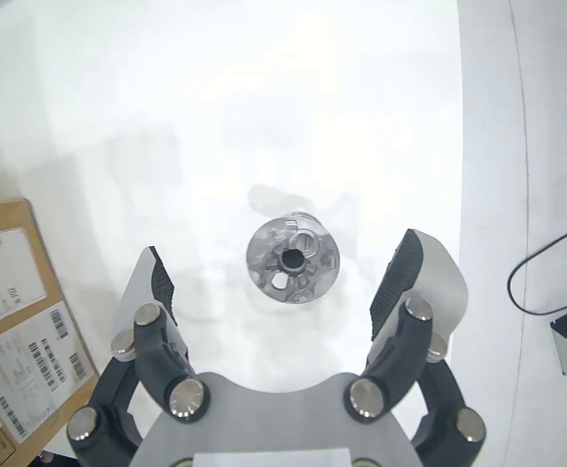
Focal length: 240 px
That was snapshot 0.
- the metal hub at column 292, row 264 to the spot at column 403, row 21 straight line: 0.183 m
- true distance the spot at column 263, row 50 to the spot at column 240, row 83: 0.029 m
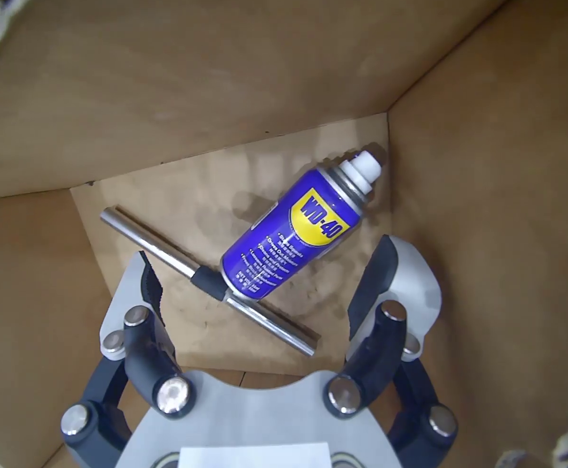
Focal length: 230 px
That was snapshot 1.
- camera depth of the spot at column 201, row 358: 0.247 m
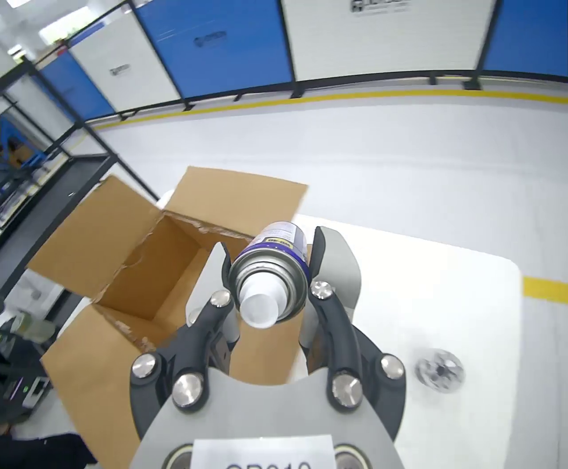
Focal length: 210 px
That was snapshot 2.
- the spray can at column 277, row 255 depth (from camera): 0.102 m
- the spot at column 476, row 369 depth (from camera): 0.317 m
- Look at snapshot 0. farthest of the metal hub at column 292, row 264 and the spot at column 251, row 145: the spot at column 251, row 145
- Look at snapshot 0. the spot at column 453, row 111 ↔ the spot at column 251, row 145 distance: 0.150 m
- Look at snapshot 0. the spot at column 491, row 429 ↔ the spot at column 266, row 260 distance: 1.320 m
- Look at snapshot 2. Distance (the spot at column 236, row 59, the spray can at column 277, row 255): 2.527 m
